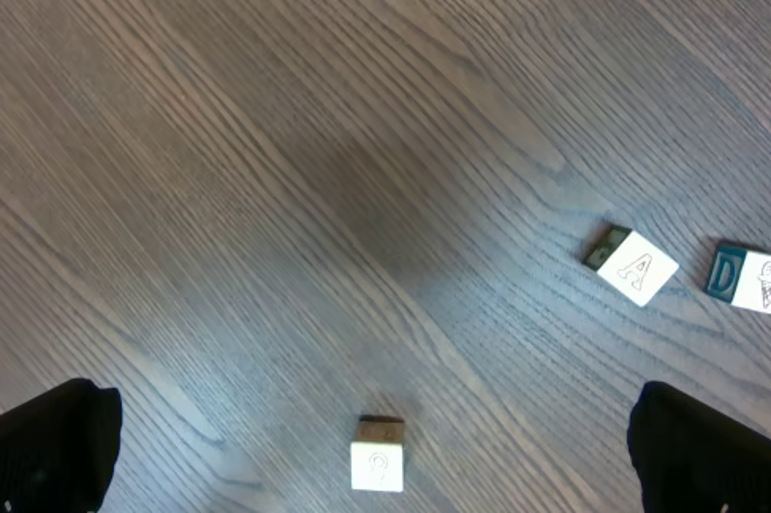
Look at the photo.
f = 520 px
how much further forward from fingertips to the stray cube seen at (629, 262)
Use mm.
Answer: 165 mm or so.
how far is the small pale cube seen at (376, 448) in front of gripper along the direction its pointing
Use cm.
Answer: Looks like 14.4 cm.
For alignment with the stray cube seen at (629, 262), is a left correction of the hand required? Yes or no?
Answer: No
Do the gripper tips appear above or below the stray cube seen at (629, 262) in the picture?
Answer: The gripper tips appear below the stray cube seen at (629, 262) in the picture.
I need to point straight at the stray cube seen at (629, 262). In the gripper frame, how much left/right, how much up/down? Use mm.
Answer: The in-plane displacement from the gripper axis to the stray cube seen at (629, 262) amounts to 146 mm to the right and 63 mm down.
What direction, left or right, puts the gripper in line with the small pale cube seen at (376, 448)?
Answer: Looks like right.
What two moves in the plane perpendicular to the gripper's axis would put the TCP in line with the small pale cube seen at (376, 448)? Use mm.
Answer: Go 13 mm to the right and 177 mm down.
